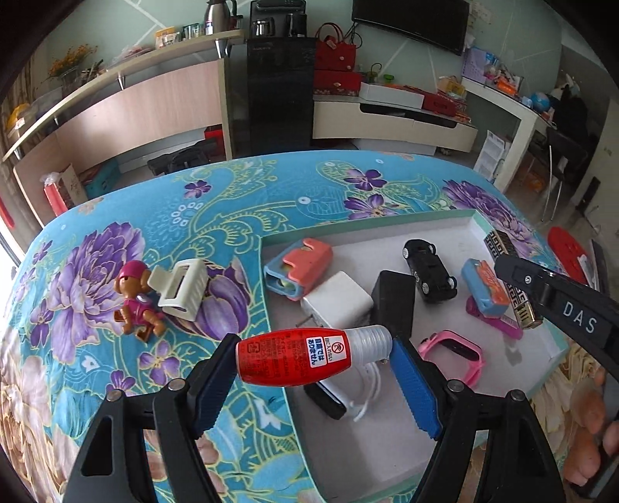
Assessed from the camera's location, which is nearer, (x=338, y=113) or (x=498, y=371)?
(x=498, y=371)

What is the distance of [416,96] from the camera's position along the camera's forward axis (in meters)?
1.084

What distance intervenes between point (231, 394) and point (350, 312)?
0.364 ft

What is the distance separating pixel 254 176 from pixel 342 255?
18.4 centimetres

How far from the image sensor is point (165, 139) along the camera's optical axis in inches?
44.43

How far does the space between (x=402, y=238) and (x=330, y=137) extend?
117.3cm

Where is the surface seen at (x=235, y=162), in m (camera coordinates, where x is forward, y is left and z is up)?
(0.343, 0.129, 0.180)

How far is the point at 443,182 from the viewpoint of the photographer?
352 mm

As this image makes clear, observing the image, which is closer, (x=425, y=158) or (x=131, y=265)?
(x=131, y=265)

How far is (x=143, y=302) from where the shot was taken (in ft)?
0.555

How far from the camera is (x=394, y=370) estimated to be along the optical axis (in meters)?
0.109

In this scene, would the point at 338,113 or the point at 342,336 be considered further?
the point at 338,113

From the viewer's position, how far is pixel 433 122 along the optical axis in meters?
1.208

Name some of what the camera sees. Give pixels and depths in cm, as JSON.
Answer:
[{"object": "pink toy dog", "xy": [135, 301], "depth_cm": 17.0}, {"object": "blue-orange case", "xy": [300, 267], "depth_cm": 18.6}, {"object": "white tray", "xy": [380, 251], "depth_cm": 24.7}, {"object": "black toy car", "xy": [429, 271], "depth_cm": 20.5}, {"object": "black charger", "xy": [392, 301], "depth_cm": 16.6}, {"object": "blue-orange box", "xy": [485, 286], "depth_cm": 18.7}]

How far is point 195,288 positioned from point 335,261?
0.136 metres

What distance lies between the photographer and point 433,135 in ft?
4.188

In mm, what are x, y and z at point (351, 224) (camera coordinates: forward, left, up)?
(237, -38, 49)

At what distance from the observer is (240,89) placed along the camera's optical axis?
1.017 metres
